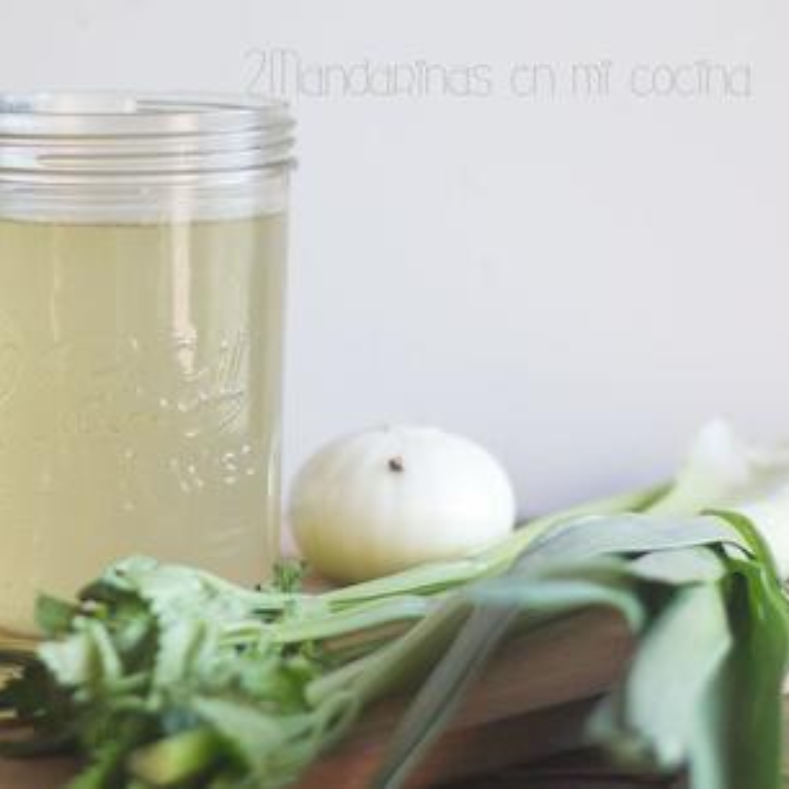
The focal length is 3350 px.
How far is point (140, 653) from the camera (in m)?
0.895
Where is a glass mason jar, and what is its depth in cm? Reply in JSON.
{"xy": [117, 336], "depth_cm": 103.4}
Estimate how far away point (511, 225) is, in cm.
131.4
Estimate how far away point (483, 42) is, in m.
1.289
